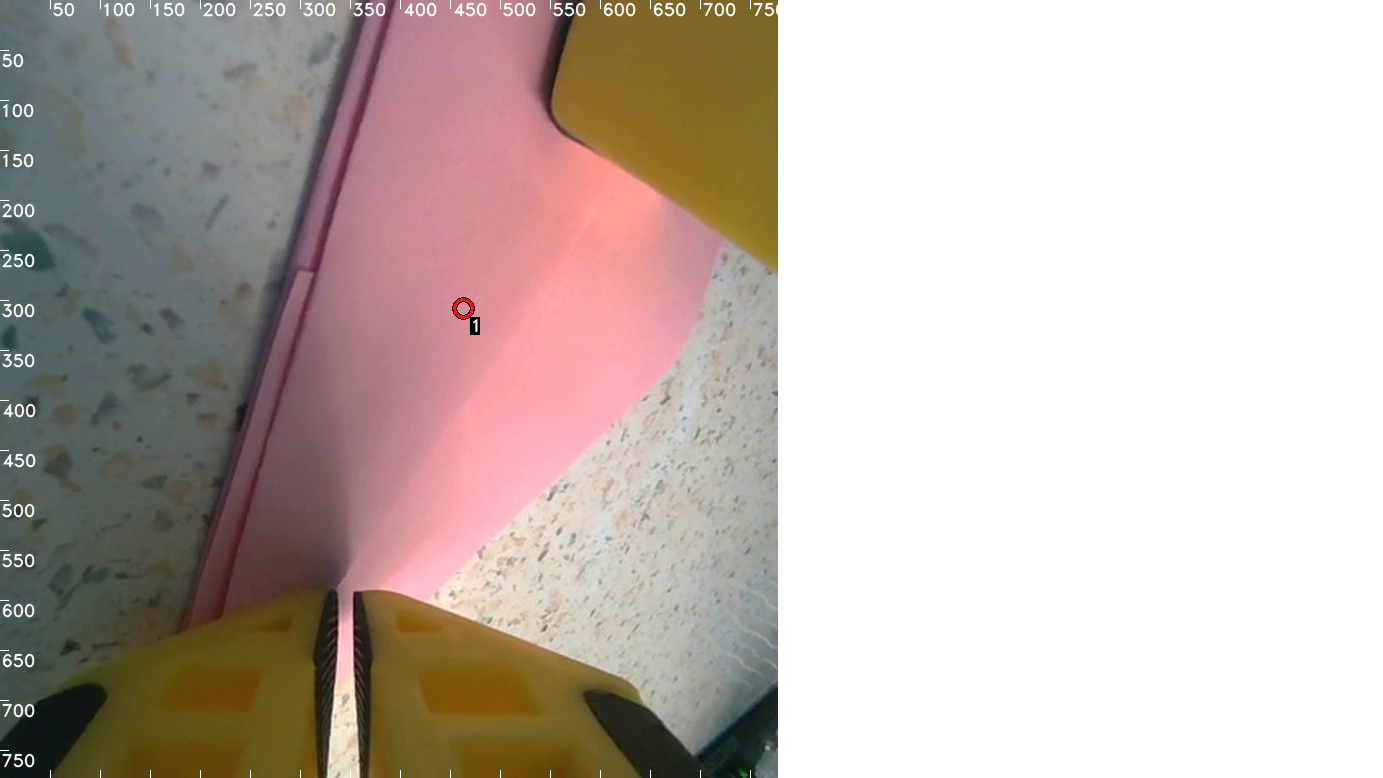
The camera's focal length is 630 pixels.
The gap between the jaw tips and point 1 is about 4.8 cm.
